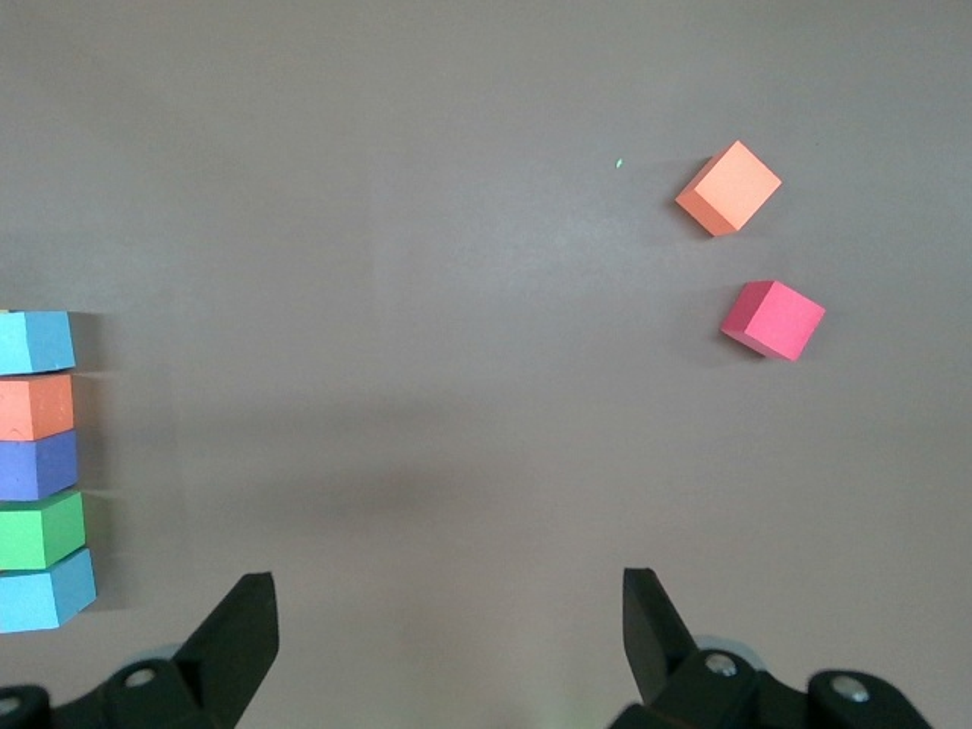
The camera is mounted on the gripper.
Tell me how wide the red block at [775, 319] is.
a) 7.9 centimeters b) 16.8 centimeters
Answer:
a
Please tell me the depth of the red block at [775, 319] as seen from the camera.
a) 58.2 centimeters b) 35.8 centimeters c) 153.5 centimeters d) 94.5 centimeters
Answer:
a
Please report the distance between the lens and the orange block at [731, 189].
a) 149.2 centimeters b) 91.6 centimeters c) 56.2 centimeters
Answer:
c
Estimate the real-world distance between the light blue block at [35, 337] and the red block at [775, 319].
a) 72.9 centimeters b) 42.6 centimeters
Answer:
a
